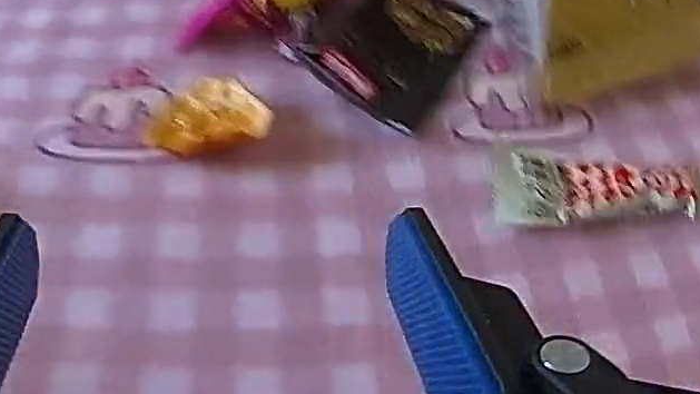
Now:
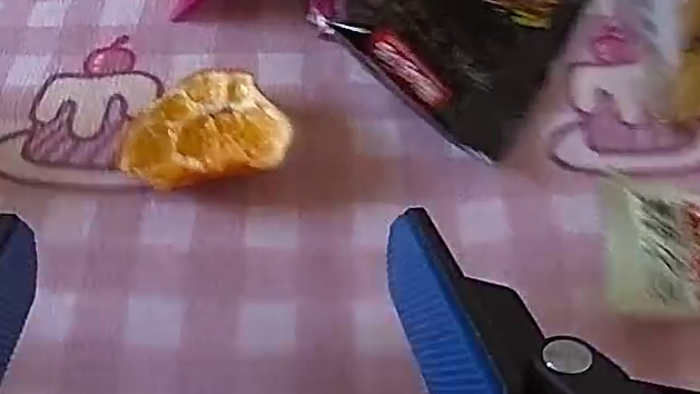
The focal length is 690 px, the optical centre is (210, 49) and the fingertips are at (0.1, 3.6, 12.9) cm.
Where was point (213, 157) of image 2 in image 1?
[213, 133]
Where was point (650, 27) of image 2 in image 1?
[524, 41]
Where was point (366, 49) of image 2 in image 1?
[319, 62]
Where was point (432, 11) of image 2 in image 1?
[366, 39]
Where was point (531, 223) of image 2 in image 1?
[440, 175]
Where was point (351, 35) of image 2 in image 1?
[308, 54]
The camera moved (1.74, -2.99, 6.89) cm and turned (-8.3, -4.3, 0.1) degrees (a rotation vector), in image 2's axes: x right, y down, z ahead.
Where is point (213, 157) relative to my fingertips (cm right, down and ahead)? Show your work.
In image 1: (213, 133)
Lens distortion: small
With the camera's turn undone = (213, 133) rotated by (8.3, 4.3, -0.1) degrees = (265, 33)
Parallax in y = 33 - 157 = -124 px
Pixels from centre = 33 - 49 = -16 px
Depth = (focal length · move down - pixels from centre · move ahead) / parallax = (690 · (-2.99) - (-16) · 6.89) / (-124) = (-2063.1 - (-110.24)) / (-124) = -1952.86 / (-124) = 15.7 cm
Right of the camera = (x - centre x) · depth / focal length = (213 - 210) · 15.7 / 690 = 0.1 cm
Down from the camera = (y - centre y) · depth / focal length = (157 - 49) · 15.7 / 690 = 2.5 cm
Offset = (right, down, depth) - fingertips = (0.1, 2.5, 15.7) - (0.1, 3.6, 12.9) = (0.0, -1.1, 2.8) cm
Between the fingers? no
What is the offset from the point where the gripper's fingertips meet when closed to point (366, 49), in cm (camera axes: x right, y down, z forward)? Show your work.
In image 1: (319, 62)
Lens distortion: small
With the camera's turn undone = (319, 62) rotated by (8.3, 4.3, -0.1) degrees = (374, -39)
Parallax in y = -39 - 49 = -88 px
Pixels from centre = -39 - 49 = -88 px
Depth = (focal length · move down - pixels from centre · move ahead) / parallax = (690 · (-2.99) - (-88) · 6.89) / (-88) = (-2063.1 - (-606.32)) / (-88) = -1456.78 / (-88) = 16.6 cm
Right of the camera = (x - centre x) · depth / focal length = (366 - 210) · 16.6 / 690 = 3.8 cm
Down from the camera = (y - centre y) · depth / focal length = (49 - 49) · 16.6 / 690 = 0.0 cm
Offset = (right, down, depth) - fingertips = (3.8, 0.0, 16.6) - (0.1, 3.6, 12.9) = (3.7, -3.6, 3.7) cm
Between the fingers? no
